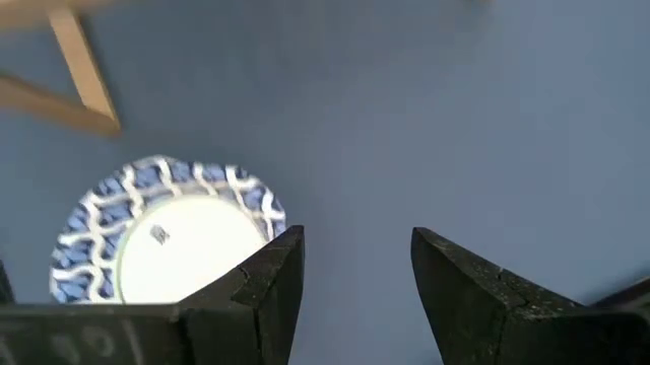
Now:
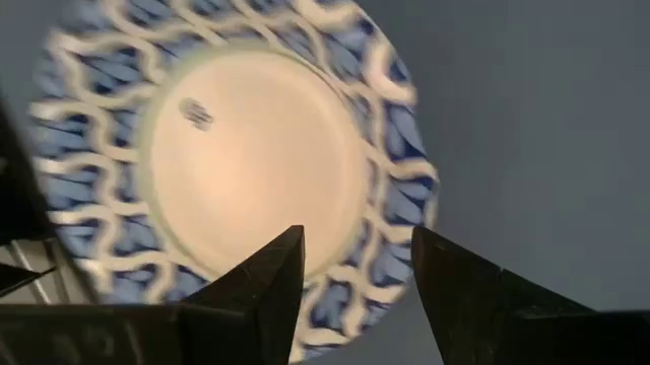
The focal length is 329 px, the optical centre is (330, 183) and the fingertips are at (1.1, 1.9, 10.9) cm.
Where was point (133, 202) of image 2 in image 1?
[107, 297]
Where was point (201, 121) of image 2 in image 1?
[161, 237]
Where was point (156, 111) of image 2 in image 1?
[130, 234]
